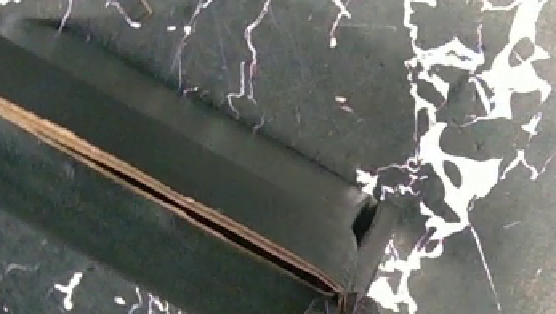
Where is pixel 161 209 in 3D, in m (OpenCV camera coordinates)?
(-0.026, 0.012, 0.160)

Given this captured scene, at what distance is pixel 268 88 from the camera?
0.231 m

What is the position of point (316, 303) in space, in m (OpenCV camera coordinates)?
(0.008, 0.029, 0.136)

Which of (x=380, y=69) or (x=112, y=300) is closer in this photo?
(x=380, y=69)

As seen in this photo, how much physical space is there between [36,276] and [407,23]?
16.4cm

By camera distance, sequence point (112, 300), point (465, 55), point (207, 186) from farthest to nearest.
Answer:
point (112, 300)
point (465, 55)
point (207, 186)

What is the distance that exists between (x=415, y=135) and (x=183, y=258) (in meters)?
0.093

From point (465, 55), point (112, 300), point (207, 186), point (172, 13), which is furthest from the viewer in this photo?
point (112, 300)

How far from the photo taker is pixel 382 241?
23.0cm

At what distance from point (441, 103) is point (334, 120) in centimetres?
3.5

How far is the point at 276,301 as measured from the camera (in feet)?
0.515

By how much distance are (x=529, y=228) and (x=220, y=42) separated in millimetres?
116

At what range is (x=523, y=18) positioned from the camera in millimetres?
205

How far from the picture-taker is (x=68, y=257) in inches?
10.37

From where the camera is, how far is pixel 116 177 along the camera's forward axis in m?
0.160

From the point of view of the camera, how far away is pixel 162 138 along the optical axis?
0.173 meters

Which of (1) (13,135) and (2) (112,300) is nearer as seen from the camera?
(1) (13,135)

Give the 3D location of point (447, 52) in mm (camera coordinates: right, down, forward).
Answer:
(53, -32, 213)

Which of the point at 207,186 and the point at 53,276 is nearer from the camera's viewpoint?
the point at 207,186

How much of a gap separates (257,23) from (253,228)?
95mm

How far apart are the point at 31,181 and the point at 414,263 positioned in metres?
0.121

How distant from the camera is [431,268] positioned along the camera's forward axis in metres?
0.227

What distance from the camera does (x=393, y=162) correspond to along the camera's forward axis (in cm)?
22.4
